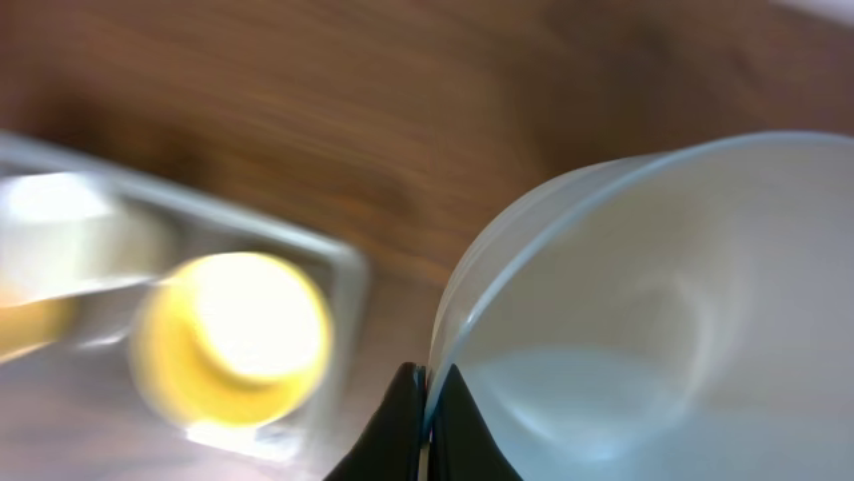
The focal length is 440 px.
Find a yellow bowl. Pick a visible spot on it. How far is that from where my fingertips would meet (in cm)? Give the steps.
Where the fingertips would meet: at (422, 398), depth ≈ 9.5 cm
Yellow bowl: at (194, 385), depth ≈ 30.4 cm
Ahead = object depth − fingertip depth = 30.4 − 9.5 = 20.9 cm
Right of the fingertips ≈ -16.1 cm
Down from the fingertips ≈ 6.9 cm
Distance = √(ahead² + right² + down²) = √(20.9² + (-16.1)² + 6.9²) = 27.3 cm
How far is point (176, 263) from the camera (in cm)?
34.5
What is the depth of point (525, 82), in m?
0.374
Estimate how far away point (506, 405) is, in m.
0.131
